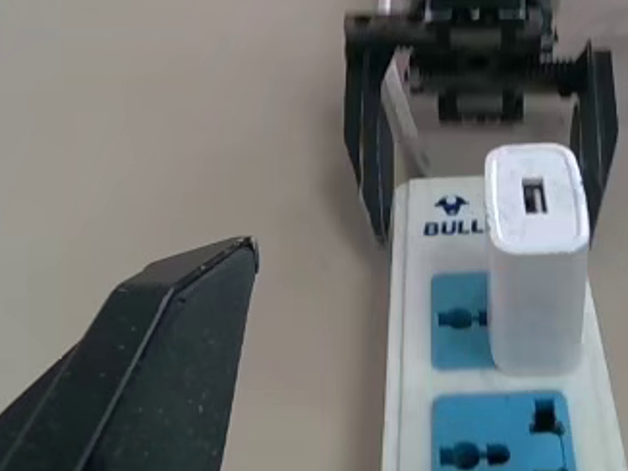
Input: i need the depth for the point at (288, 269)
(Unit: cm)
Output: That's 28.1 cm.
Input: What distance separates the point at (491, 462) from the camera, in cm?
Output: Somewhere near 18.6 cm.
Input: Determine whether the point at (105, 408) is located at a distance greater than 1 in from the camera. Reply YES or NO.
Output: YES.
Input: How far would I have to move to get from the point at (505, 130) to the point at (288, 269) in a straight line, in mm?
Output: The distance is about 110 mm.
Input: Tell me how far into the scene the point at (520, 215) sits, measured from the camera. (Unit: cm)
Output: About 16.9 cm.
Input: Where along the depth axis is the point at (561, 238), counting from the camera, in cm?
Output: 16.3 cm from the camera.
